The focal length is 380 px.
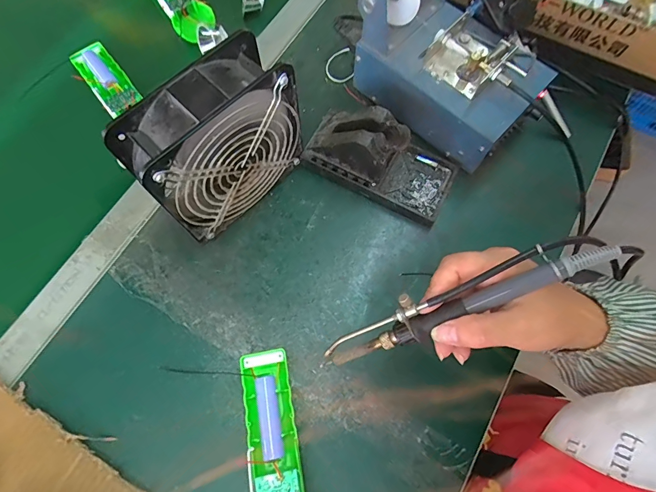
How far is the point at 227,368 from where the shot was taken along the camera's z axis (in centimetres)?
36.4

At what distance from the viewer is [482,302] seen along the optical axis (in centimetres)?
24.9

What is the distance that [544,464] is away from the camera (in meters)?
0.245

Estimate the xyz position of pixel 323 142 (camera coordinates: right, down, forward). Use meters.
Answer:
(-0.004, -0.108, 0.397)

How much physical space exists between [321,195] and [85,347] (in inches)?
11.05

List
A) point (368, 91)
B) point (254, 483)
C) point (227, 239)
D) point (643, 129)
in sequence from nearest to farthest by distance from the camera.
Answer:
point (254, 483) < point (227, 239) < point (368, 91) < point (643, 129)

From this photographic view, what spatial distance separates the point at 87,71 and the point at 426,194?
43.4cm

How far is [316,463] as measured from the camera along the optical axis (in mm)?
341

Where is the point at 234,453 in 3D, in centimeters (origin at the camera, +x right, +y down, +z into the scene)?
(-8.4, 18.7, 34.2)

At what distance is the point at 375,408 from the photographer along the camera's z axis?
351 millimetres

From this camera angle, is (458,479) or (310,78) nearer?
(458,479)

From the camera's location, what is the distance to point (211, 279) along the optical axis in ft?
1.285

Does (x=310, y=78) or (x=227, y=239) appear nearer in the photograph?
(x=227, y=239)

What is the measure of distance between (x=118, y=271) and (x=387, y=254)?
0.280 metres

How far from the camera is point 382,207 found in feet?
1.366

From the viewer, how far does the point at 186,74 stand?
0.945ft

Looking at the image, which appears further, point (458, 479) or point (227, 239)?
point (227, 239)

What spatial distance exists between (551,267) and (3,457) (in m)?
0.465

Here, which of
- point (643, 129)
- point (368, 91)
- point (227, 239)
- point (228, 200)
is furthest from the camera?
point (643, 129)

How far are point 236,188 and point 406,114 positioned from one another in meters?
0.212

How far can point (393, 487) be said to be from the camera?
1.093ft

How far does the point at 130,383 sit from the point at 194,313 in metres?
0.085

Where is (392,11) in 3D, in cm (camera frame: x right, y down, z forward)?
(6.6, -23.9, 38.7)
